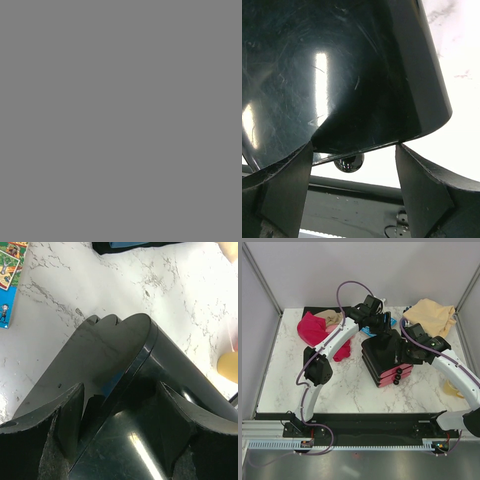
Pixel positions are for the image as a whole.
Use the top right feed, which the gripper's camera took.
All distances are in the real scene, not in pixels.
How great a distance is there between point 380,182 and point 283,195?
0.308 m

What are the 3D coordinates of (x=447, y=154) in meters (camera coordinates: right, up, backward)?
(0.147, -0.061, -0.333)

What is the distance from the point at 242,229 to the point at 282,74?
0.360ft

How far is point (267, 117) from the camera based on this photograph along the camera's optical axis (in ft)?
0.503

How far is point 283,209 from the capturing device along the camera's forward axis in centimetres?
8.8

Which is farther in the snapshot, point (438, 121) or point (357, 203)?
point (357, 203)

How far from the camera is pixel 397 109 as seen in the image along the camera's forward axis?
13.7 cm

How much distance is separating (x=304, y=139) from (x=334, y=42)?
75 mm

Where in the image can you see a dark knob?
[349, 162]

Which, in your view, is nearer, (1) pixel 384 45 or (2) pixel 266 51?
(1) pixel 384 45

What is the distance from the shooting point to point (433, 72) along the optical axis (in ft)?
0.436

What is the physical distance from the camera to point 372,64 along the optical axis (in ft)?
0.415

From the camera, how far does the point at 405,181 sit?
0.393 feet

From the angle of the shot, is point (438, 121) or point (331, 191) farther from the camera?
point (331, 191)

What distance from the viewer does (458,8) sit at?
261 mm

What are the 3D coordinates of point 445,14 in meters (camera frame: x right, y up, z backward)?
(0.115, 0.142, -0.265)

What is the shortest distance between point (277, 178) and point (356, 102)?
2.98 inches

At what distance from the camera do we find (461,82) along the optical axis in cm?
29.1
